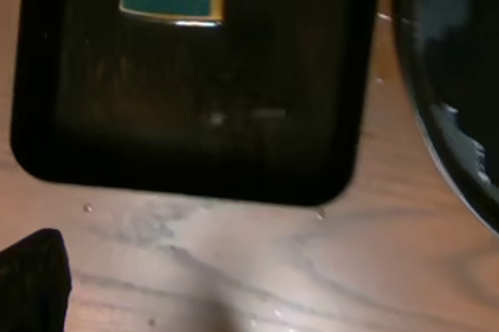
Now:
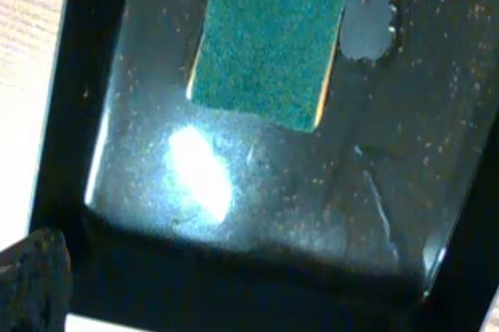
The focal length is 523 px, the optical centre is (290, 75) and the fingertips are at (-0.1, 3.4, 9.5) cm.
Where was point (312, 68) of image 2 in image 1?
out of view
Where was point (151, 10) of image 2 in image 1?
out of view
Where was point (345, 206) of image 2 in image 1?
[254, 94]
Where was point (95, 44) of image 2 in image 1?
out of view
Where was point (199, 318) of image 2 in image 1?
[163, 185]
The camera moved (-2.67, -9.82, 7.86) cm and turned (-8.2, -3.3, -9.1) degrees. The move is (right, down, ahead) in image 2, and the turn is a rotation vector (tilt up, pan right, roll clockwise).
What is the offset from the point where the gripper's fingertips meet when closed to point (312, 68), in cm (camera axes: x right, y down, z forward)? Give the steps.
Same point in image 1: out of view, so can't triangulate
Depth by eye: about 19.7 cm
Right of the camera = (x - centre x) * depth / focal length = (312 - 290) * 19.7 / 523 = 0.8 cm
Down from the camera = (y - centre y) * depth / focal length = (68 - 75) * 19.7 / 523 = -0.3 cm
From the fingertips = (right, down, depth) - fingertips = (0.8, -0.3, 19.7) - (-0.1, 3.4, 9.5) = (0.9, -3.7, 10.2) cm
Between the fingers? no
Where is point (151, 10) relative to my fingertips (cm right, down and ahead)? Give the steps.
Same point in image 1: out of view, so can't triangulate
Depth by eye: about 22.0 cm
Right of the camera = (x - centre x) * depth / focal length = (151 - 290) * 22.0 / 523 = -5.8 cm
Down from the camera = (y - centre y) * depth / focal length = (10 - 75) * 22.0 / 523 = -2.7 cm
From the fingertips = (right, down, depth) - fingertips = (-5.8, -2.7, 22.0) - (-0.1, 3.4, 9.5) = (-5.7, -6.1, 12.5) cm
Between the fingers? no
